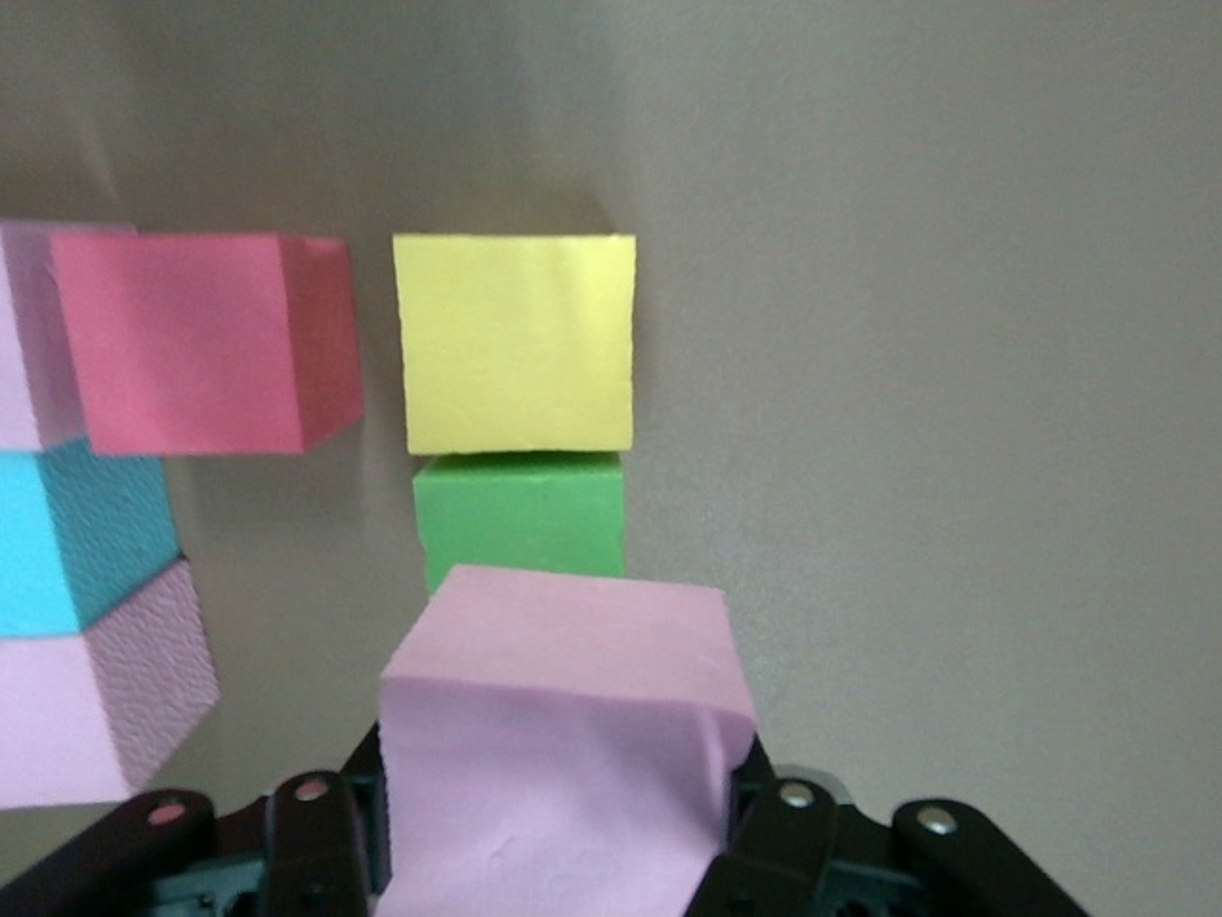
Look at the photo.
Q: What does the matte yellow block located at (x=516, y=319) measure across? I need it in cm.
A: Roughly 6.1 centimetres
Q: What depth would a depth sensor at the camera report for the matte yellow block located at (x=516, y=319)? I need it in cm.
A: Roughly 19.8 centimetres
